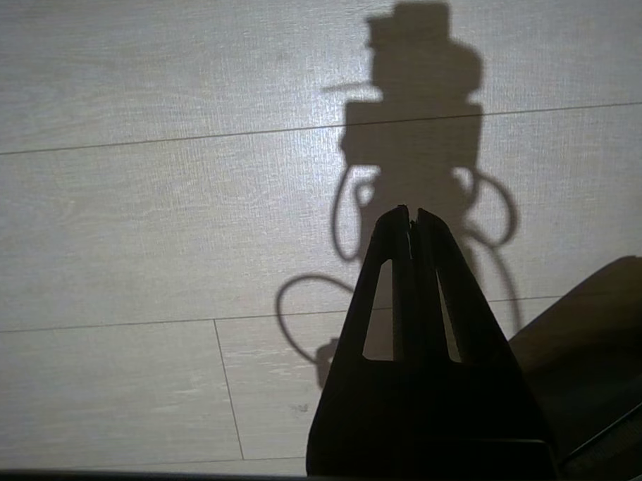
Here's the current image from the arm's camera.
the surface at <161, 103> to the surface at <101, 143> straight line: 77 mm
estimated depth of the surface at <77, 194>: 499 mm
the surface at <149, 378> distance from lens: 563 mm
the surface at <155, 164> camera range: 478 mm
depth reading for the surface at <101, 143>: 478 mm
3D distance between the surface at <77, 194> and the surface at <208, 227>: 137 mm
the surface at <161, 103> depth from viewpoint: 457 mm
